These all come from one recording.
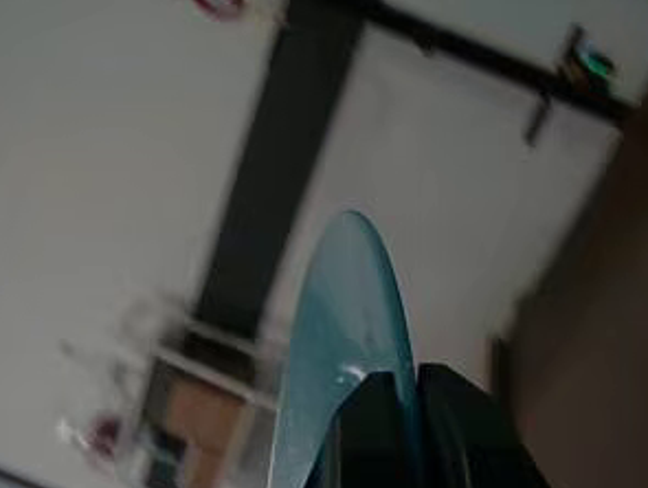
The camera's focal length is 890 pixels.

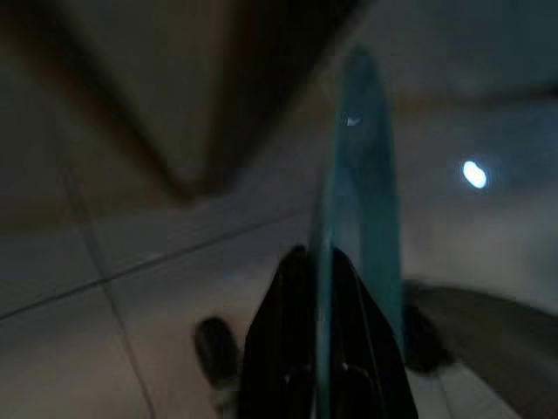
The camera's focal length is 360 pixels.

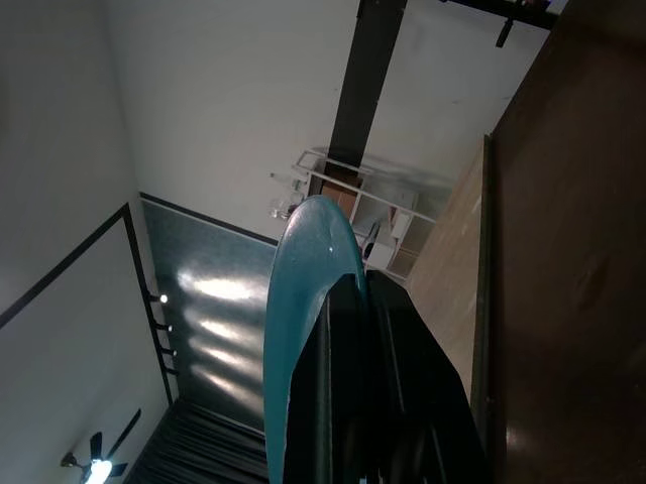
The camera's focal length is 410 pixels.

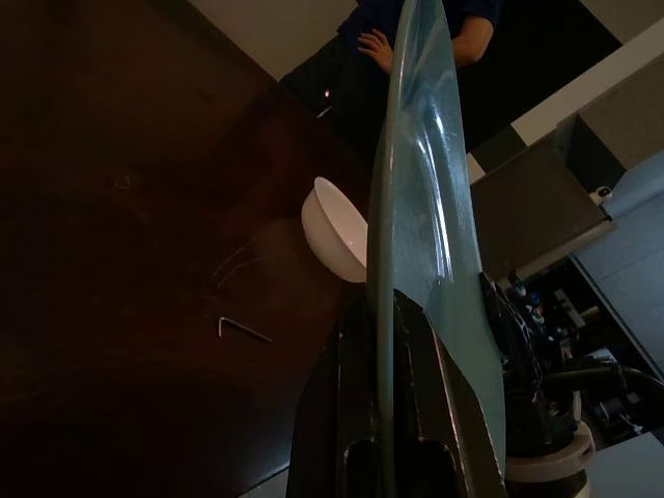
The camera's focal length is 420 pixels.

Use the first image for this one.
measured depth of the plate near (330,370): 20 centimetres.
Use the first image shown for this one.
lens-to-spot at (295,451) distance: 23 centimetres.
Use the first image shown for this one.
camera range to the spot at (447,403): 9 centimetres.
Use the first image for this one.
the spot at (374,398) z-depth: 10 centimetres.
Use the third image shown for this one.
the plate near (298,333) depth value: 22 centimetres.
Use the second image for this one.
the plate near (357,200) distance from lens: 20 centimetres.
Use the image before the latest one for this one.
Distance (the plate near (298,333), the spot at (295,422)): 16 centimetres.
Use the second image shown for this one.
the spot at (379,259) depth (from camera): 21 centimetres.
